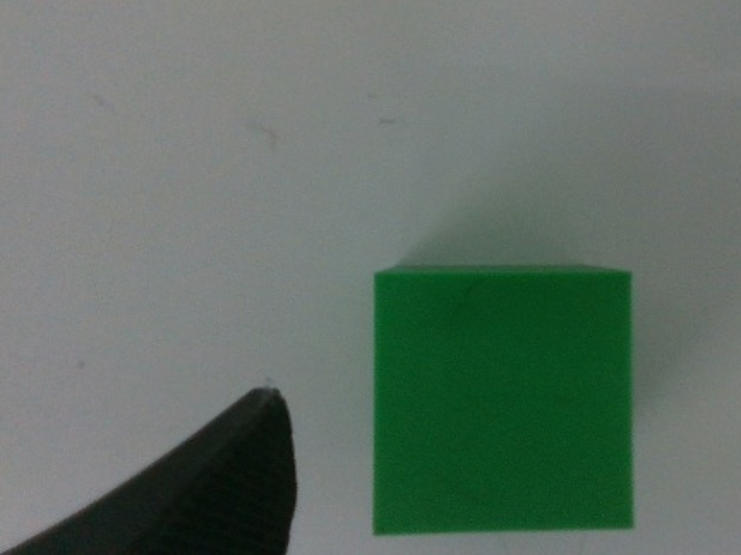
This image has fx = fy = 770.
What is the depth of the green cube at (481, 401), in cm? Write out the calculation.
Actual size: about 4.9 cm
Edges: (374, 401), (632, 401)
Apparent size = 632 - 374 = 258 px
Depth = focal length * actual size / apparent size = 770 * 4.9 / 258 = 14.6 cm
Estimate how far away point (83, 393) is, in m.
0.19
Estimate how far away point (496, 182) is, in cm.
19.4
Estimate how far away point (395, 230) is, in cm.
19.2
